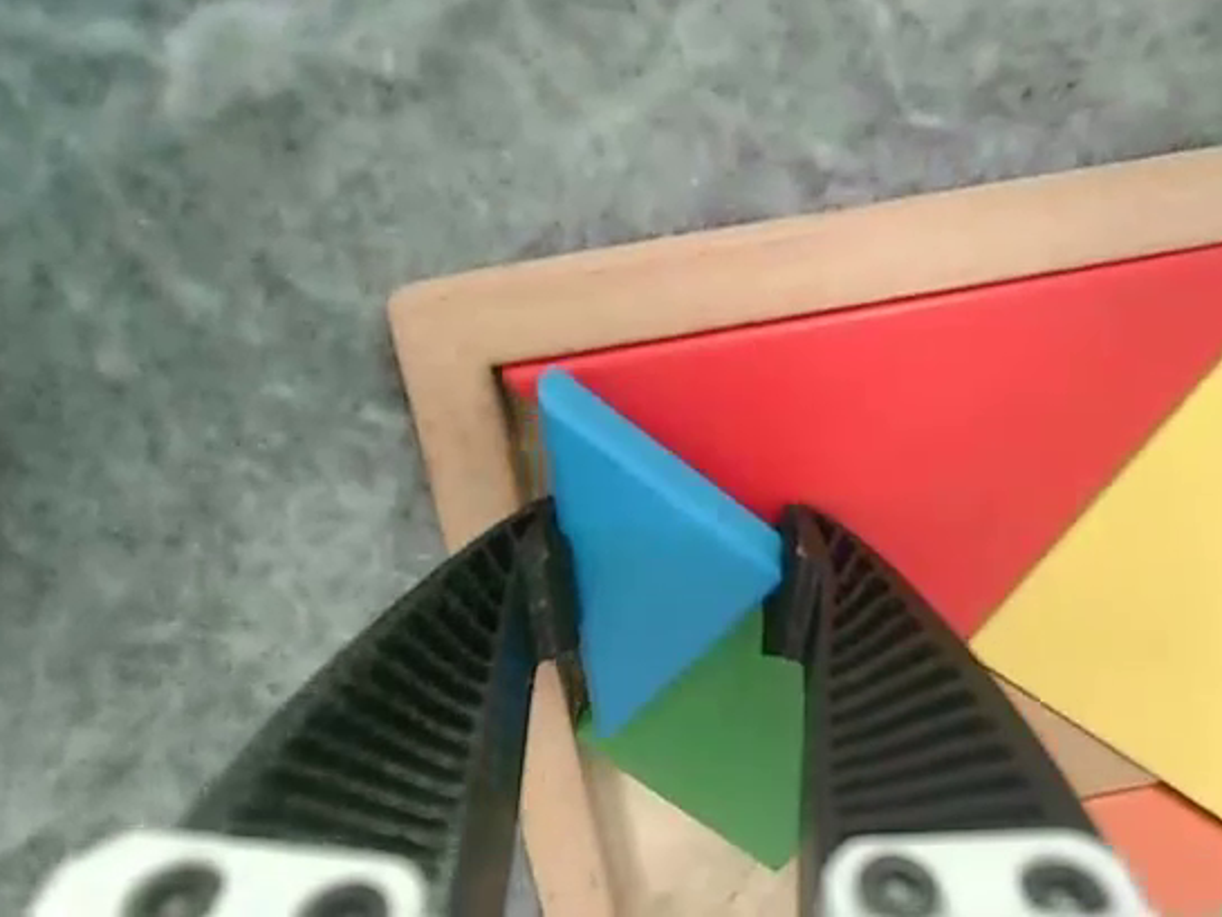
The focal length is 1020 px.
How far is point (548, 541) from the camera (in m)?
0.11
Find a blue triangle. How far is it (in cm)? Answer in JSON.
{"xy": [673, 563], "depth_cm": 11.4}
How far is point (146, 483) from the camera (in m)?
0.13
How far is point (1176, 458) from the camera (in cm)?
12.9
